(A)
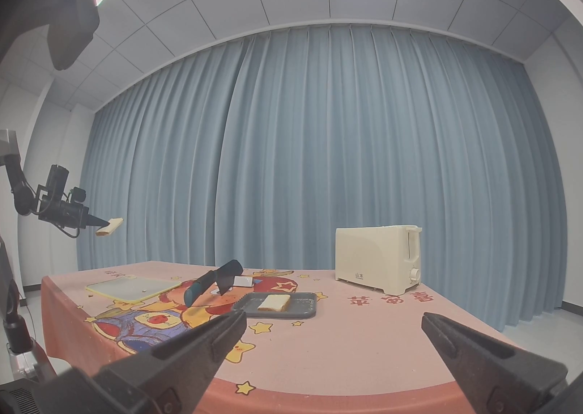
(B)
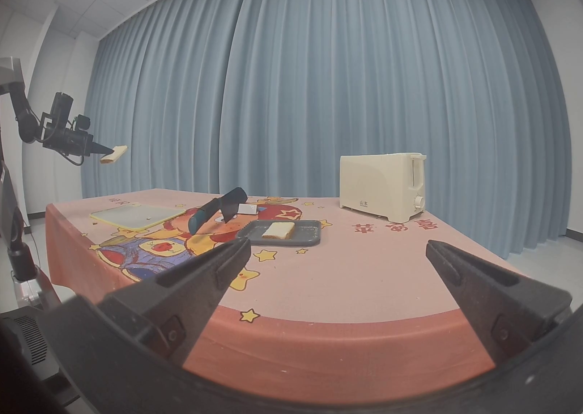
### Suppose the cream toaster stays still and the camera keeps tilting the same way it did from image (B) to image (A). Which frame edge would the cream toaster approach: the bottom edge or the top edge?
the bottom edge

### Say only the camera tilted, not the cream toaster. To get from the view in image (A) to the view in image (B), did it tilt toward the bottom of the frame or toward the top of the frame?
toward the bottom of the frame

